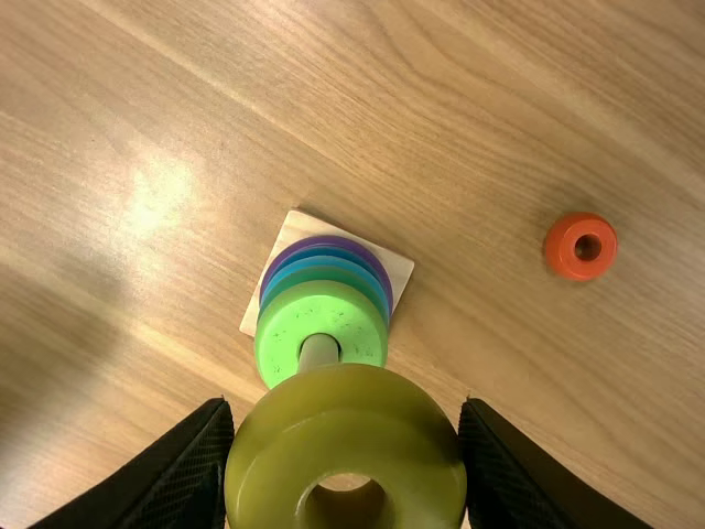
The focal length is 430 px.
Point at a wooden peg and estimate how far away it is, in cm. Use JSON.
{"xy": [317, 353], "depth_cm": 15.2}
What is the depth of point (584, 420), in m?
0.305
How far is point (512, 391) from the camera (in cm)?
30.0
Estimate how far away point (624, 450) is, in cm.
31.0
